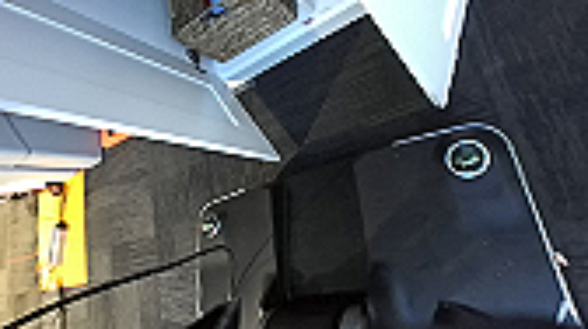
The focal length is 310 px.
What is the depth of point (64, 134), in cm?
142.0
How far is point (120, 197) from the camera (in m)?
1.42
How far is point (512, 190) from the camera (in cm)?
40.6
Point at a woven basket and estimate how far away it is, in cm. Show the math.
Position in the image: (232, 22)
Opposite edges: (173, 31), (278, 31)
Apparent span = 278 − 173 = 105 px
Physical span ≈ 29.6 cm
Depth = focal length × physical span / apparent span = 310 × 29.6 / 105 = 87.4 cm
